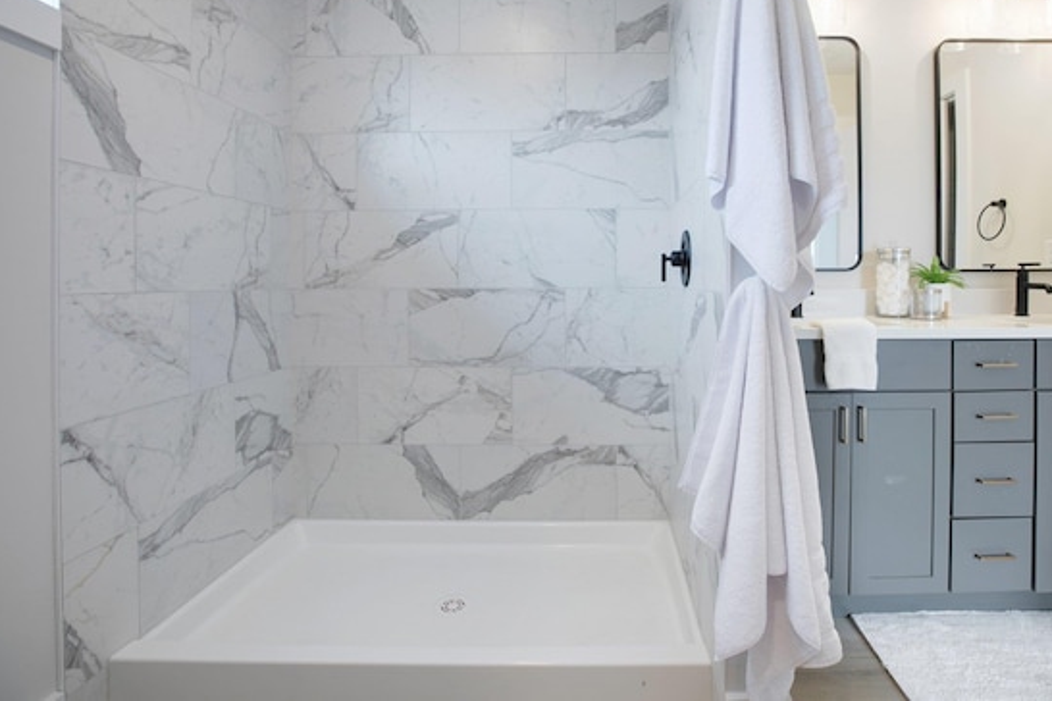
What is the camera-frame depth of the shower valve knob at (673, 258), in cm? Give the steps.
Edge pixels: (684, 230), (684, 287)
True size across the line of sight: about 16.5 cm
Apparent size = 287 - 230 = 57 px
Focal length: about 610 px
Depth = focal length * true size / apparent size = 610 * 16.5 / 57 = 176.6 cm
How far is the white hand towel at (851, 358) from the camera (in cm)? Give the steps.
Edge pixels: (847, 318), (847, 390)
True size across the line of sight: about 22.0 cm
Apparent size = 390 - 318 = 72 px
Depth = focal length * true size / apparent size = 610 * 22.0 / 72 = 186.4 cm
